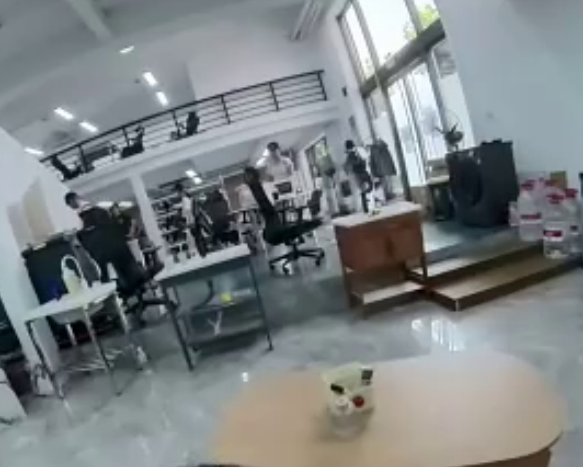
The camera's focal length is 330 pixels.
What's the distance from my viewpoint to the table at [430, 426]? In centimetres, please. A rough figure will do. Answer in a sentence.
In this image, the depth of the table at [430, 426] is roughly 75 centimetres.
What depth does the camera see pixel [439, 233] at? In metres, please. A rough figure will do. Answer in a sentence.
From the viewpoint of this photo, pixel [439, 233] is 3.68 metres away.
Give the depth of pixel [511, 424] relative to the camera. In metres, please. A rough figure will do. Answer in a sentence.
Measured from the camera, pixel [511, 424] is 0.69 metres away.
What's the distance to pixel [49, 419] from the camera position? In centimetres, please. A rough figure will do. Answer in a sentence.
The estimated depth of pixel [49, 419] from the camera is 177 centimetres.
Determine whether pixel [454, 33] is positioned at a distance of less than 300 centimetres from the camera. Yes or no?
No
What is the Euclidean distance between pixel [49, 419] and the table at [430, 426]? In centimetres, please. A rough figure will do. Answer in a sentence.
Measured point to point, pixel [49, 419] and the table at [430, 426] are 254 centimetres apart.
